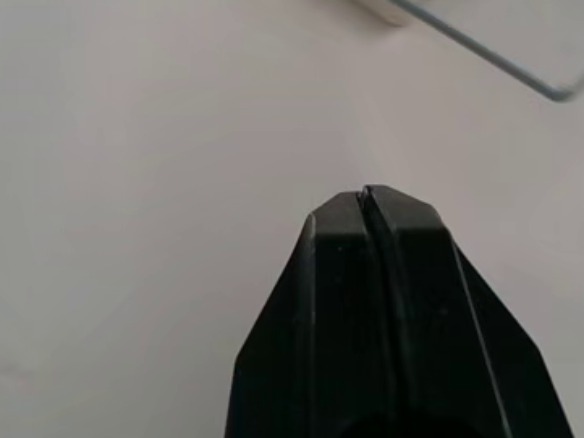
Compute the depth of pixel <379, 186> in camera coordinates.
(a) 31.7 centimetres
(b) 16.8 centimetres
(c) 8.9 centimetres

c

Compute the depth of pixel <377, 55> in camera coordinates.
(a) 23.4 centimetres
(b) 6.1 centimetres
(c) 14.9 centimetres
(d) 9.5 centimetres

c

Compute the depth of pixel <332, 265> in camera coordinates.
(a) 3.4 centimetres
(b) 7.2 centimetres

b

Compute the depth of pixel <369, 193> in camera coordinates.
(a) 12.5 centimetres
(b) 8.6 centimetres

b

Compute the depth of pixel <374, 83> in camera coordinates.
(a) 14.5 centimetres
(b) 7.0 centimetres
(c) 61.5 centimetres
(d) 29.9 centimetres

a

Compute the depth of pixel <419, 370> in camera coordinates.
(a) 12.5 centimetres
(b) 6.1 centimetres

b

